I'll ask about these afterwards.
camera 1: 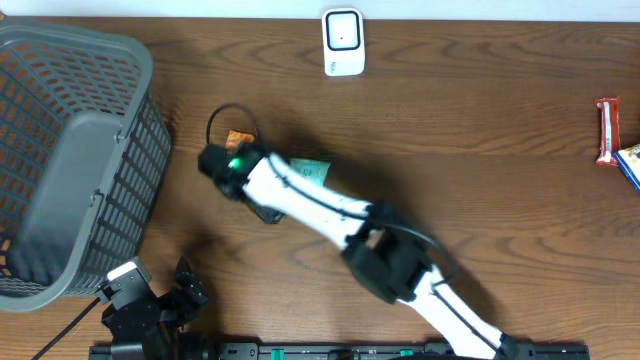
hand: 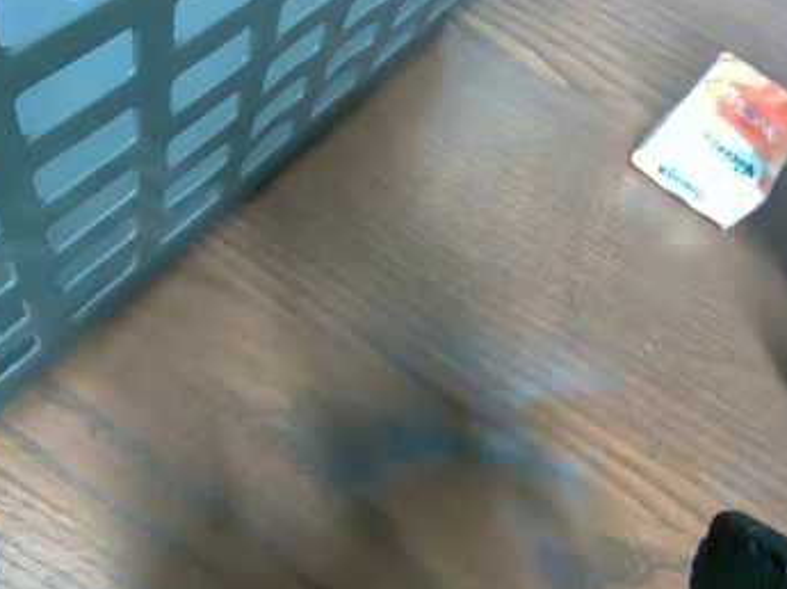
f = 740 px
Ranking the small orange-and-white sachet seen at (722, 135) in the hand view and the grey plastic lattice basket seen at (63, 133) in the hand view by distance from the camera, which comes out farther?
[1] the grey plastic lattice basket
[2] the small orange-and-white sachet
2
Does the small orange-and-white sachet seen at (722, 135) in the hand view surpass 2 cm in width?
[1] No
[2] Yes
2
